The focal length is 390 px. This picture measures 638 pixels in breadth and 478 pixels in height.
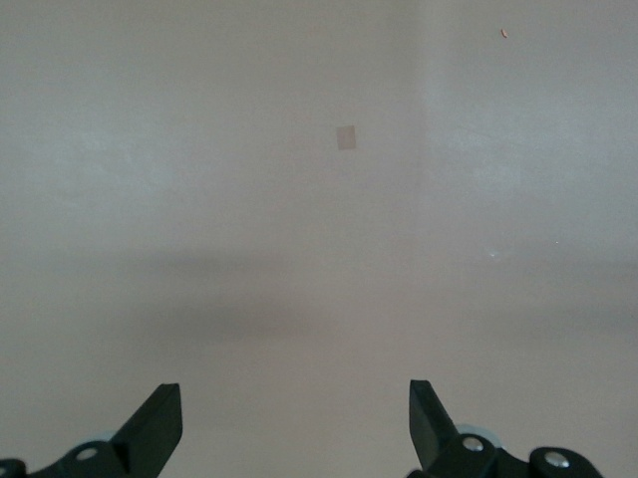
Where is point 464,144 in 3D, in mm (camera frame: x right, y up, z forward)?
(181, 125, 490)

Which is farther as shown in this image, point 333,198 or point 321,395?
point 321,395

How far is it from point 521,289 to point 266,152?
14.99 inches

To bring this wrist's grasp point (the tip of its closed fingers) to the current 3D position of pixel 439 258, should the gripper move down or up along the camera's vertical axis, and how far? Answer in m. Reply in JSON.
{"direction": "up", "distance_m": 0.042}

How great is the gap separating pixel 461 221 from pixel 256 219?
26.8 centimetres

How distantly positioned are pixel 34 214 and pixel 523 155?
66.3 centimetres

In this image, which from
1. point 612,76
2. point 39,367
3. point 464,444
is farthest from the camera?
point 39,367

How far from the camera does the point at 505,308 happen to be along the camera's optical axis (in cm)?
51.1

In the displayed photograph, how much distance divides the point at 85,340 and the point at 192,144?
32.3 cm

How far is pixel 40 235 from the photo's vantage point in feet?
1.766

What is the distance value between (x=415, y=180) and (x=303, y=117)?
166mm

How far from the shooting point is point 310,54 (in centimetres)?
48.8

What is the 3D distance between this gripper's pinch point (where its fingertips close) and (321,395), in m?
0.408

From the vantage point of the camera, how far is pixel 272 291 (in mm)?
528

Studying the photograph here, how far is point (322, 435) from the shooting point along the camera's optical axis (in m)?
0.550

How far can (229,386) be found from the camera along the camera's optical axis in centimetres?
54.9

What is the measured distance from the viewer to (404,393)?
1.753 feet

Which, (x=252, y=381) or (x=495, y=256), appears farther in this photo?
(x=252, y=381)

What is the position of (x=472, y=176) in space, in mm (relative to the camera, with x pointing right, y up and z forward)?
(192, 85, 494)

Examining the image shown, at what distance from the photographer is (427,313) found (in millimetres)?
519

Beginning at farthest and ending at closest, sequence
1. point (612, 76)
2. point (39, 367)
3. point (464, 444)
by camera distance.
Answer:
point (39, 367) → point (612, 76) → point (464, 444)

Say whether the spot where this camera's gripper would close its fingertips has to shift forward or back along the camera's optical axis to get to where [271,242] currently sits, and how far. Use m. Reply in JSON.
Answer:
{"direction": "forward", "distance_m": 0.356}

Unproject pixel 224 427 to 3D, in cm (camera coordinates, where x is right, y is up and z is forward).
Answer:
(-14.1, -26.8, 55.7)

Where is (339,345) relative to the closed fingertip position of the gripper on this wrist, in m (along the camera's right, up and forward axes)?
(0.034, -0.078, 0.367)

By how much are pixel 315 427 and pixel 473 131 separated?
1.495 feet

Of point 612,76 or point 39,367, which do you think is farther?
point 39,367

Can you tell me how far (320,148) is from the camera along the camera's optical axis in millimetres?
501
